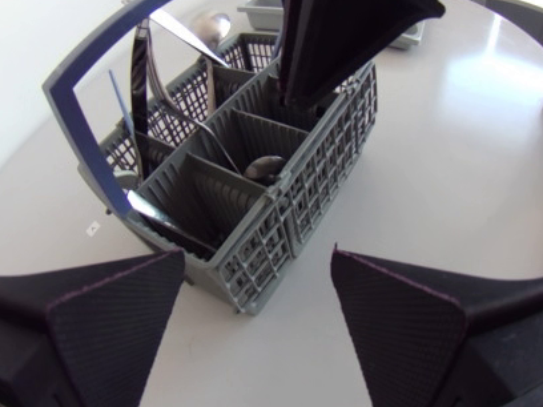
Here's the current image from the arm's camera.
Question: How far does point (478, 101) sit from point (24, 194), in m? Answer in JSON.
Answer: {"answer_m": 0.713}

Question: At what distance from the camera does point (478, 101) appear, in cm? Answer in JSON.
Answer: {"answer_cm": 34.1}

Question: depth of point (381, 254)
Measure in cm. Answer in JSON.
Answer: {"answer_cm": 25.0}

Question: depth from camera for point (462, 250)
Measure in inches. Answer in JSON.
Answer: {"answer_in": 9.3}

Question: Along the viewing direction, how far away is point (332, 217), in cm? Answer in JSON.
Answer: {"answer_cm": 27.9}

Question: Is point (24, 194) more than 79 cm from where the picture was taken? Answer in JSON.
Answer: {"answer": false}

